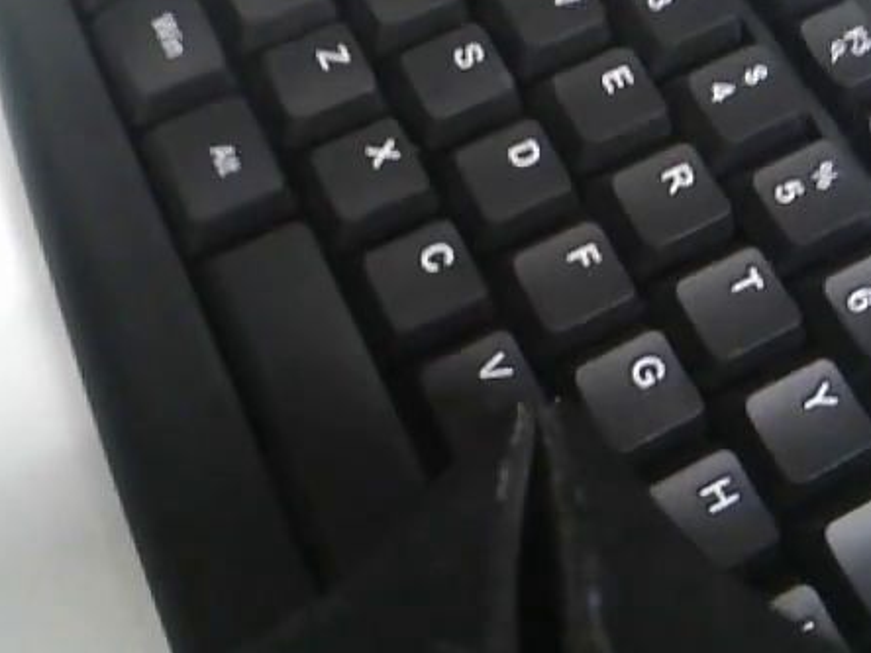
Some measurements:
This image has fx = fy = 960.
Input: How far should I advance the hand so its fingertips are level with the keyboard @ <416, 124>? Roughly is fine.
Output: Around 0.05 meters
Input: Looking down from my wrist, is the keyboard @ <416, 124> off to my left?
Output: Yes
